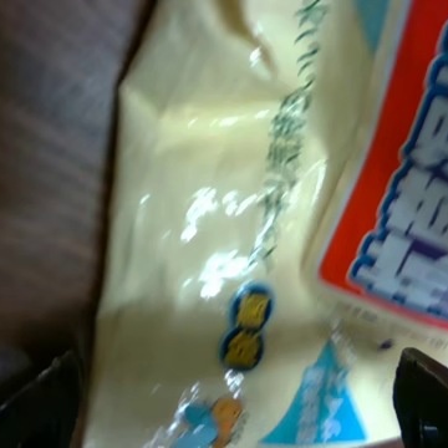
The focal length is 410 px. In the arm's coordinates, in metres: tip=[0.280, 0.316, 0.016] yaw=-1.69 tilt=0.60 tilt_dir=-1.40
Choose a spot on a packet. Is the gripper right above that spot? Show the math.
Packet: pixel (255, 335)
Where the gripper would land: (211, 349)
Error right in the image ≈ 0.013 m
Error up in the image ≈ 0.002 m
Image right, in the arm's axes = (cos(yaw), sin(yaw)) = (cos(-1.69), sin(-1.69)) = (-0.119, -0.993)
Image up, in the arm's axes = (-sin(yaw), cos(yaw)) = (0.993, -0.119)
Move = error right × image right + error up × image up = 0.013 × (-0.119, -0.993) + 0.002 × (0.993, -0.119) = (0.000, -0.013) m
New position = tip + move = (0.280, 0.316) + (0.000, -0.013) = (0.280, 0.303) m
Length of the move = √(0.000² + (-0.013)²) = 0.013 m
Lined up (within 0.02 m)? 0.013 < 0.02, so yes
